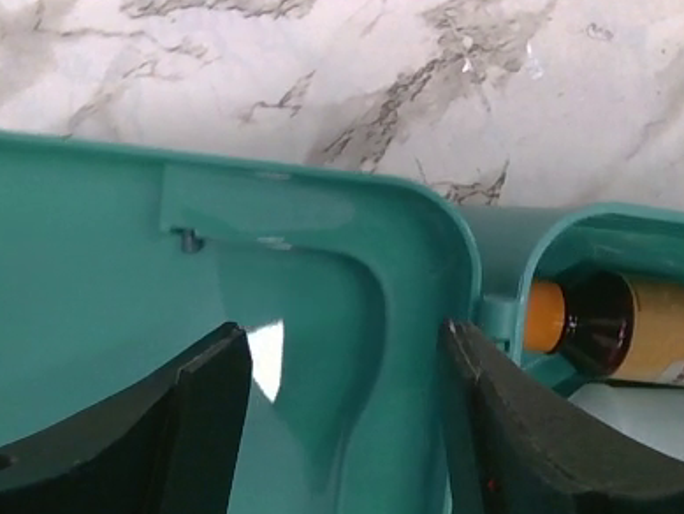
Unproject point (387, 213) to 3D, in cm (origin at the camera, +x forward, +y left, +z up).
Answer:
(17.5, -1.2, 1.1)

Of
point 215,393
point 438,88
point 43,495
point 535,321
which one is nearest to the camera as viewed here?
point 43,495

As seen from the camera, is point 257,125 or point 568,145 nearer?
point 257,125

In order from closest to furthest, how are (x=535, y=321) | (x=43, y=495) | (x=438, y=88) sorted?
(x=43, y=495)
(x=535, y=321)
(x=438, y=88)

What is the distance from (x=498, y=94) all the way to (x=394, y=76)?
0.149 ft

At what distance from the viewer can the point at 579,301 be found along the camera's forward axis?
26.4 cm

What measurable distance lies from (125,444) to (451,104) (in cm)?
23.0

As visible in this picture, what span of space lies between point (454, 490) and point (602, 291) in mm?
157

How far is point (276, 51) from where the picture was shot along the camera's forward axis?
27.1cm

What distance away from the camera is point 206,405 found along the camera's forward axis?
0.371 ft

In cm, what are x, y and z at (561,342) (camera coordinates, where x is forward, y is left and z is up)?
(26.4, -8.6, -3.3)

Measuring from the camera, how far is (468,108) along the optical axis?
0.937 ft

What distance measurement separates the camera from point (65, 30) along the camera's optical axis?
0.26 metres

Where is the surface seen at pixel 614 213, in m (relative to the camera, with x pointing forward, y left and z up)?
(0.169, -0.068, 0.011)

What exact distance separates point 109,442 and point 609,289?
22.3 cm

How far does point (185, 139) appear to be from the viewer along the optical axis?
10.60 inches

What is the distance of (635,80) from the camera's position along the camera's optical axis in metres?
0.30

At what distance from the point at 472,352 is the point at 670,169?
9.01 inches

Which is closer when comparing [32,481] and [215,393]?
[32,481]

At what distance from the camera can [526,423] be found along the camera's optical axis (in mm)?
87

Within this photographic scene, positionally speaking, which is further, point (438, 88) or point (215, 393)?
point (438, 88)

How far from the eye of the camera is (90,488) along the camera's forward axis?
69 millimetres

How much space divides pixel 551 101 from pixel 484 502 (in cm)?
23.0
